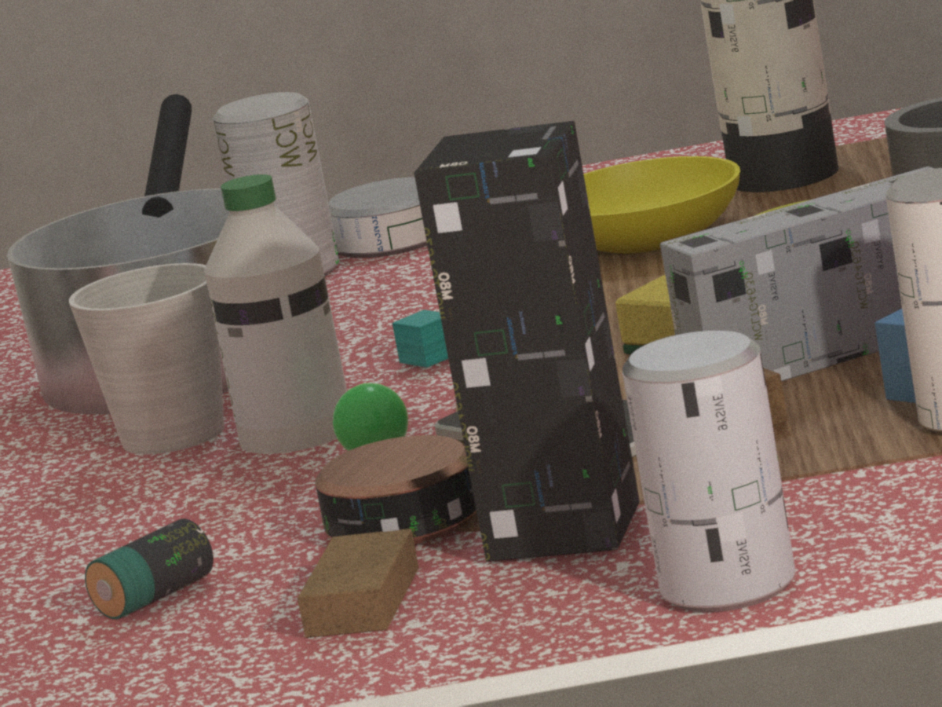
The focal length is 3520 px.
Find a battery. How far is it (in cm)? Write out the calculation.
Position in the image: (148, 568)
Endpoints: (89, 597), (208, 540)
Size in pixels = sqrt((208 - 89)^2 + (597 - 540)^2) = 132 px
Actual size: about 6.8 cm
Distance = focal length * actual size / size in pixels = 3520 * 6.8 / 132 = 181.3 cm
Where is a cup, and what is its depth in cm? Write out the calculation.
Position in the image: (155, 355)
Endpoints: (95, 370), (219, 349)
Size in pixels = sqrt((219 - 95)^2 + (370 - 349)^2) = 126 px
Actual size: about 7.4 cm
Distance = focal length * actual size / size in pixels = 3520 * 7.4 / 126 = 206.7 cm
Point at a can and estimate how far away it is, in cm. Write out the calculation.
Position in the image: (709, 470)
Endpoints: (686, 333), (732, 609)
Size in pixels = sqrt((732 - 686)^2 + (609 - 333)^2) = 280 px
Actual size: about 13.4 cm
Distance = focal length * actual size / size in pixels = 3520 * 13.4 / 280 = 168.5 cm
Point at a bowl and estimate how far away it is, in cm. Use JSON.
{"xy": [653, 185], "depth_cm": 238.3}
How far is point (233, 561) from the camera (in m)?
1.871
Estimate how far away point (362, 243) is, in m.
2.421
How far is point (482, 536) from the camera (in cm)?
178.9
